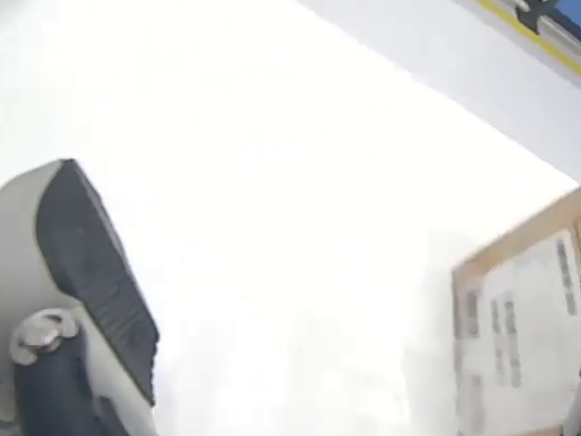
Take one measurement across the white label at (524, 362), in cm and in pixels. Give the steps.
Real size ≈ 9.5 cm
Opposite edges: (523, 253), (525, 432)
Size in the image = √((525 − 523)² + (432 − 253)²) = 179 px
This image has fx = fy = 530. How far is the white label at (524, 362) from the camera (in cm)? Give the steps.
Depth = focal length × real size / size in the image = 530 × 9.5 / 179 = 28.1 cm
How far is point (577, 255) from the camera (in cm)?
27.6
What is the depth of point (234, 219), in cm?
30.1
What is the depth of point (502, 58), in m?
2.219
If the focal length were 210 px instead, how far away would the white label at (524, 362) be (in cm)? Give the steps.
Depth = focal length × real size / size in the image = 210 × 9.5 / 179 = 11.1 cm
